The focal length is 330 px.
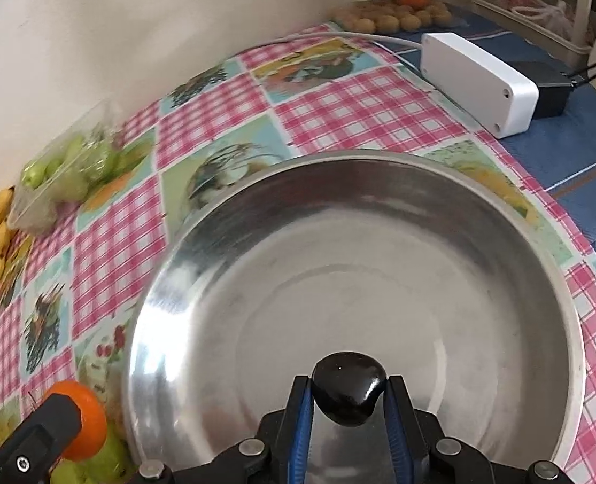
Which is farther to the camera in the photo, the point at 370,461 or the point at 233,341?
the point at 233,341

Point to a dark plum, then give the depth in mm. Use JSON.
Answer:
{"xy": [347, 395], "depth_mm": 102}

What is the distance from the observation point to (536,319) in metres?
0.121

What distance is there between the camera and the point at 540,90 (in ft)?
0.605

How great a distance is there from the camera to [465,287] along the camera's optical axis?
0.156 m

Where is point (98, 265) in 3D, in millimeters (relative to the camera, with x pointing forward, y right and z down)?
(266, -187, 13)

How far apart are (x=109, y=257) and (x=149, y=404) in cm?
16.0

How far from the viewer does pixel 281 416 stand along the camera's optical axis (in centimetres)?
9.0

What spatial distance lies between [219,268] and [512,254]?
169 mm

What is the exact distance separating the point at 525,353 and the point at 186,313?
0.193m

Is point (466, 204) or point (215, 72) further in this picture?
point (215, 72)

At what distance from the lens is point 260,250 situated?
20.9cm

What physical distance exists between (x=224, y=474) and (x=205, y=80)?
1.444 feet

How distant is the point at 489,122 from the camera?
0.209 m

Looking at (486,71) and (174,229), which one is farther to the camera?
(174,229)

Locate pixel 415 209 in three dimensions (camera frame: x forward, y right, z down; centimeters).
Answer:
(18.0, 6.7, -2.0)

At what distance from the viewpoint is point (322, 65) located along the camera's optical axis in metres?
0.316

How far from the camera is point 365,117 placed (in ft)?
0.829
